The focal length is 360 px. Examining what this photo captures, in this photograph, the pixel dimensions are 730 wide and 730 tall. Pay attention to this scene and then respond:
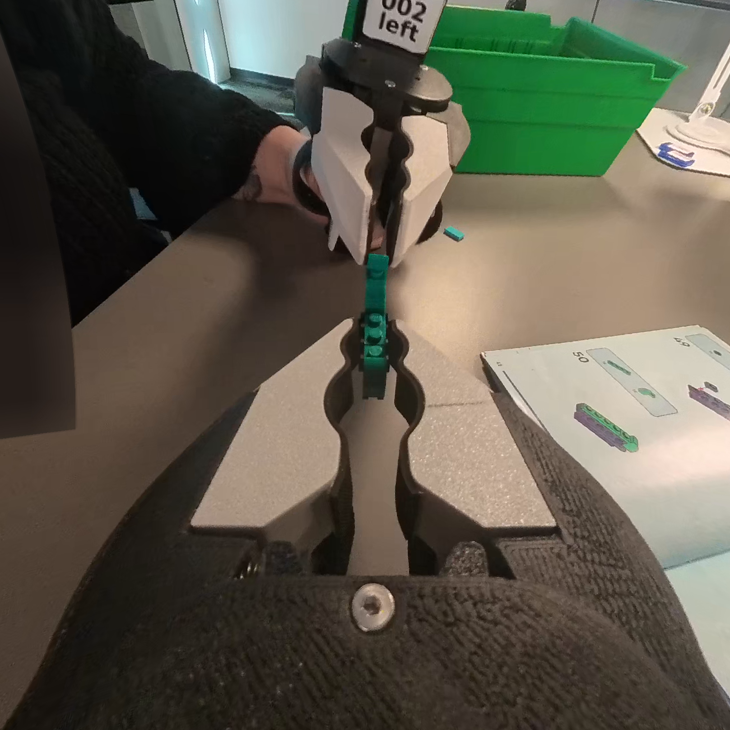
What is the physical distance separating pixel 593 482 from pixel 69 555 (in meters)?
0.185

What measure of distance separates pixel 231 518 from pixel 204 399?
14.0cm

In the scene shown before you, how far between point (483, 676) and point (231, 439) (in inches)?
2.46

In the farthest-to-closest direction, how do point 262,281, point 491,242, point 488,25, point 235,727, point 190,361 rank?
point 488,25 > point 491,242 > point 262,281 > point 190,361 > point 235,727

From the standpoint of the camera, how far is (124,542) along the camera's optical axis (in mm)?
64

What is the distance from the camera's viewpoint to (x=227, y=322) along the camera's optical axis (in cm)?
22.7

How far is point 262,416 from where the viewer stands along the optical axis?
0.294 feet

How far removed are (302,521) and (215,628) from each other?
0.070 feet

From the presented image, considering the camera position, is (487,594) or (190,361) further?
(190,361)

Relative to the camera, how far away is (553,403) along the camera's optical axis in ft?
0.632

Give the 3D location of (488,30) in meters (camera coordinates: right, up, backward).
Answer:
(0.148, 0.404, -0.422)

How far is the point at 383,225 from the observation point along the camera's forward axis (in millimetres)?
201

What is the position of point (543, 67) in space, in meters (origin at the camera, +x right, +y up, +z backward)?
(0.148, 0.246, -0.289)

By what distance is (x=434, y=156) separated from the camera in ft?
0.542

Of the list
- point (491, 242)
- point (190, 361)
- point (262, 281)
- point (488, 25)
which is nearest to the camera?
point (190, 361)

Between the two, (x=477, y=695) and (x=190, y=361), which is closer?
(x=477, y=695)

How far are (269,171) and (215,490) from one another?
0.287 meters

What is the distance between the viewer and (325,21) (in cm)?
231.5

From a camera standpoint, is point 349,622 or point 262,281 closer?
point 349,622

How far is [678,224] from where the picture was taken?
33.9cm

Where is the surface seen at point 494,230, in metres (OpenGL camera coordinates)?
(0.113, 0.118, -0.311)

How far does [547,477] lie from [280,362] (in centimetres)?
16.5

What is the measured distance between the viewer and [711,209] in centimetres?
36.3
